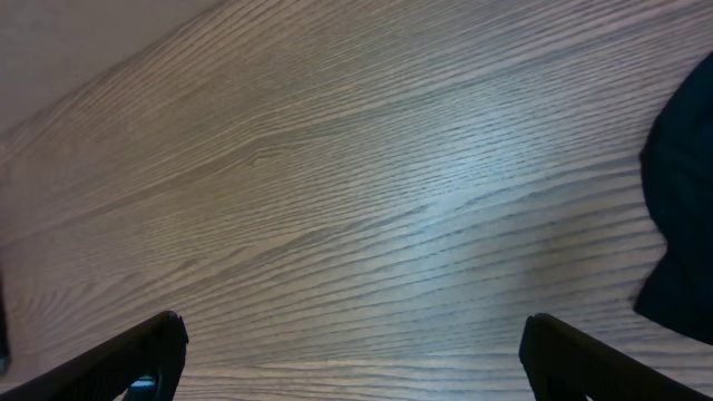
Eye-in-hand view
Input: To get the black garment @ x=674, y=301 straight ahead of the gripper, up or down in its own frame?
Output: You'd move down.
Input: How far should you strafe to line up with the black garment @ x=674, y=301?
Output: Approximately 8.1 inches right.
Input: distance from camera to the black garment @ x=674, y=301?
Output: Around 9.0 inches.
